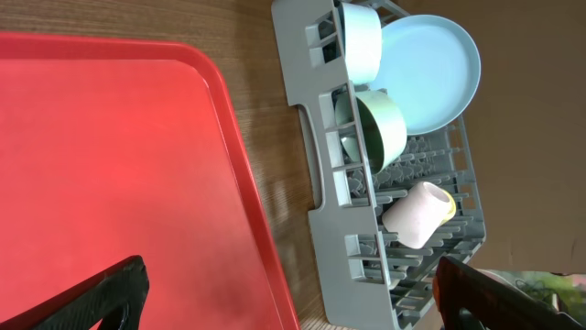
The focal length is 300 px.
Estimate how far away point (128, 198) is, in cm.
26.0
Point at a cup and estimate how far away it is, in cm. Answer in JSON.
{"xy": [414, 218], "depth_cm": 42.9}
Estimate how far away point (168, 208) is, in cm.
28.4
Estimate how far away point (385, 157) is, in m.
0.360
